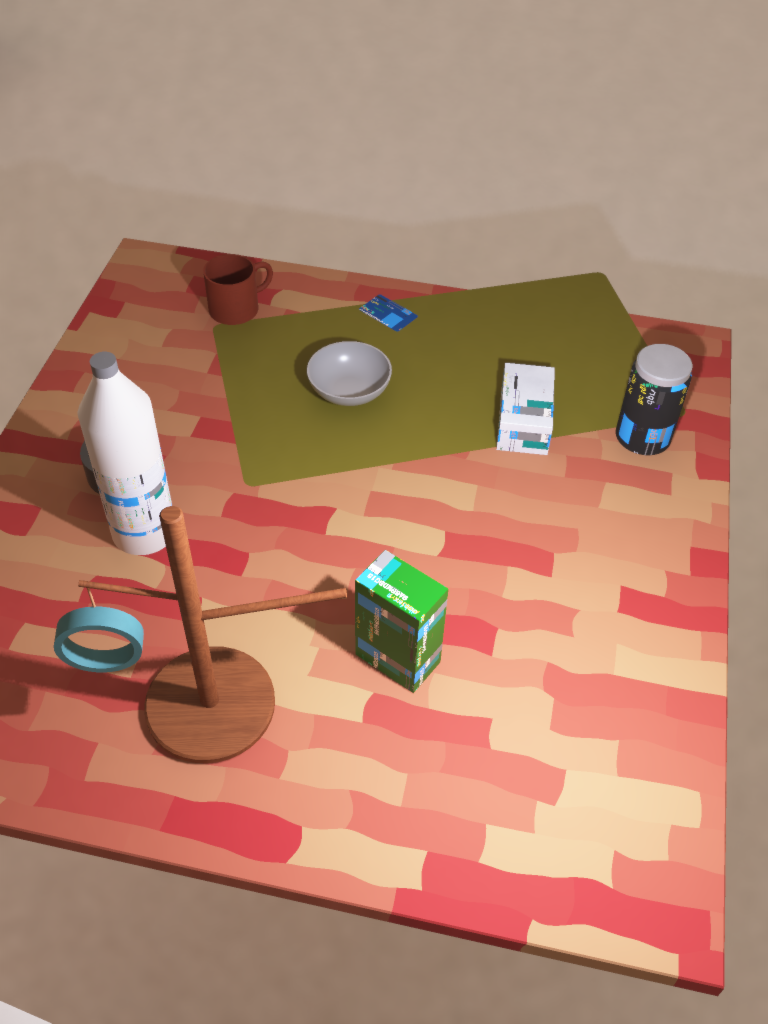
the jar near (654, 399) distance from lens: 1.5 meters
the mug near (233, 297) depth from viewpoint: 1.7 meters
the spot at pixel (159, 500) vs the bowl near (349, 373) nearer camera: the spot at pixel (159, 500)
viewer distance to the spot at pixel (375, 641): 1.3 meters
